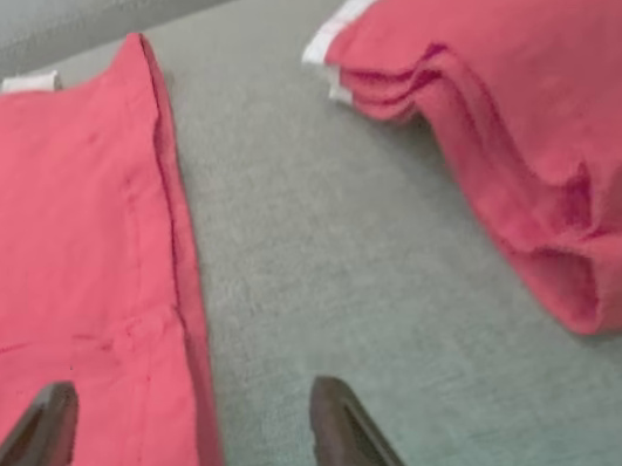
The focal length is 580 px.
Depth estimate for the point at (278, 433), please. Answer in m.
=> Close to 0.137 m.
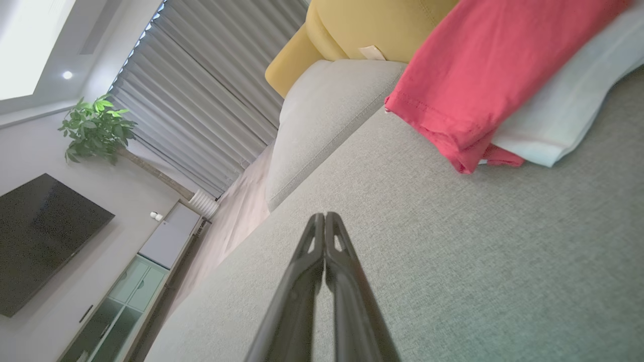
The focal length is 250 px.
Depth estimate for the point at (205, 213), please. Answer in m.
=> Close to 3.284 m.
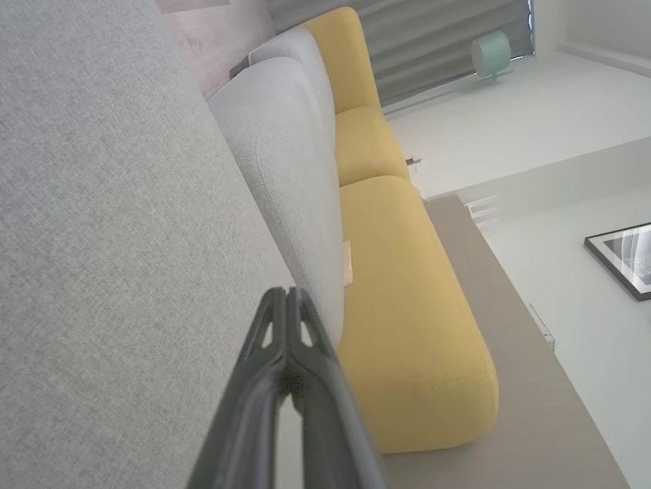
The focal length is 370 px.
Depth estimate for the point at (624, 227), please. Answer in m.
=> Close to 1.839 m.
